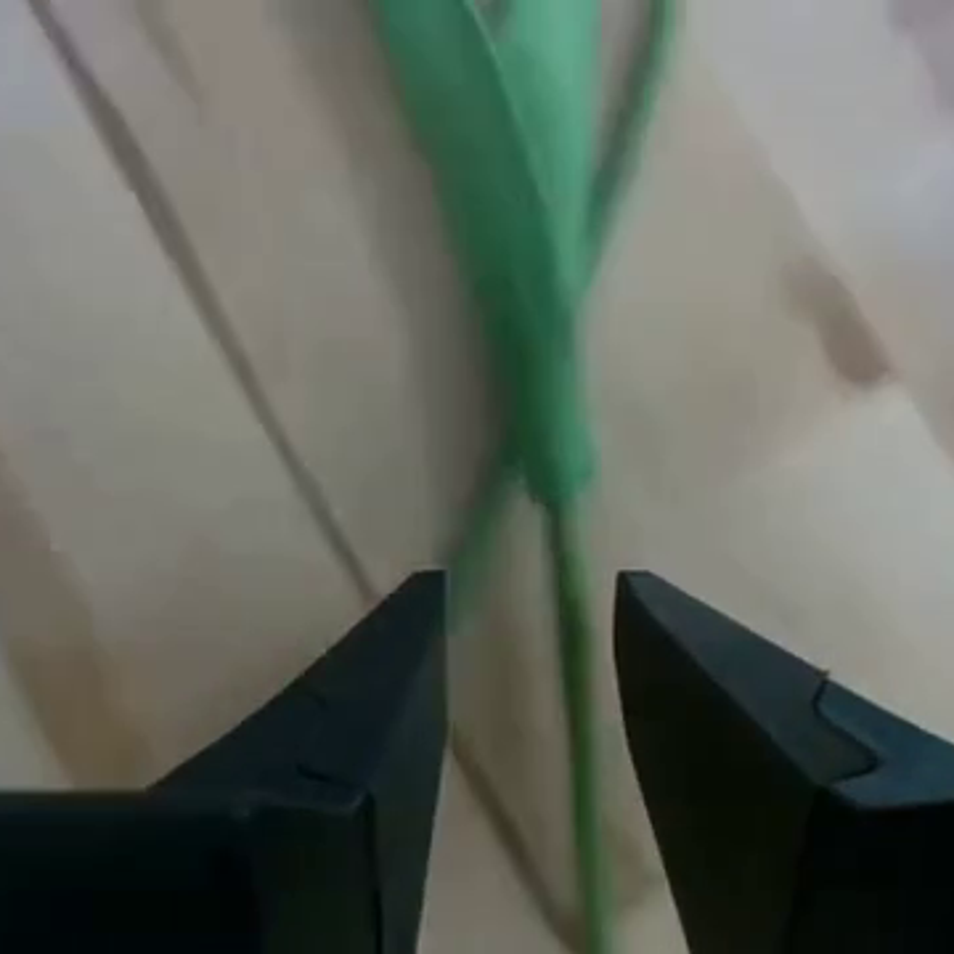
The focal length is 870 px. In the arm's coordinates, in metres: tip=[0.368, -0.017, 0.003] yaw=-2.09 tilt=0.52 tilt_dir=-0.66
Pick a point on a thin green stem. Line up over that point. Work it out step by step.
Thin green stem: pixel (571, 637)
Spot straight below the gripper: (539, 616)
Offset right in the image ~ 0.004 m
Offset up in the image ~ -0.003 m
Image right, in the arm's axes = (cos(yaw), sin(yaw)) = (cos(-2.09), sin(-2.09)) = (-0.496, -0.868)
Image up, in the arm's axes = (-sin(yaw), cos(yaw)) = (0.868, -0.496)
Move = offset right * image right + offset up * image up = 0.004 * (-0.496, -0.868) + (-0.003) * (0.868, -0.496) = (-0.005, -0.002) m
Target = tip + move = (0.368, -0.017) + (-0.005, -0.002) = (0.363, -0.019) m
Distance to move = sqrt((-0.005)**2 + (-0.002)**2) = 0.005 m
Lined up to begin with (within 0.02 m)? 0.005 < 0.02, so yes
